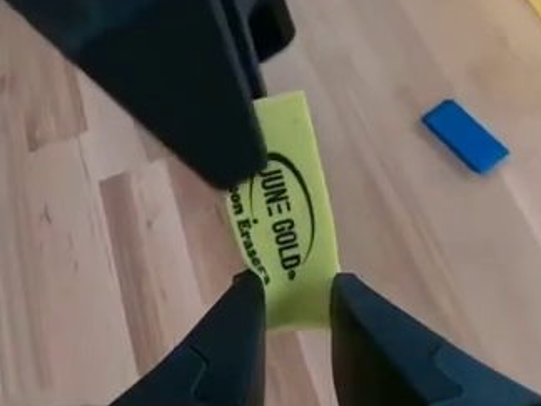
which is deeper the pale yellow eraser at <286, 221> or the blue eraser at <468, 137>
the blue eraser
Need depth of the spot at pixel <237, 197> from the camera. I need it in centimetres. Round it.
roughly 12 cm
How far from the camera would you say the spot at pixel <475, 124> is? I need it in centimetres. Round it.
roughly 31 cm
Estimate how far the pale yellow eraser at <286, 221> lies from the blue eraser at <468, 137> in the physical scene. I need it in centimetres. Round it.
roughly 22 cm
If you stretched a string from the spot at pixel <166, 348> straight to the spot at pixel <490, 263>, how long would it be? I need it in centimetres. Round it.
roughly 18 cm
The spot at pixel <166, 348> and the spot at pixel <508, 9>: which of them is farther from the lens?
the spot at pixel <508, 9>
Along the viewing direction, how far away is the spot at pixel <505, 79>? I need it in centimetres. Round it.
roughly 33 cm
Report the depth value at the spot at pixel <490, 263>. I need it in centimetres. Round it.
roughly 29 cm
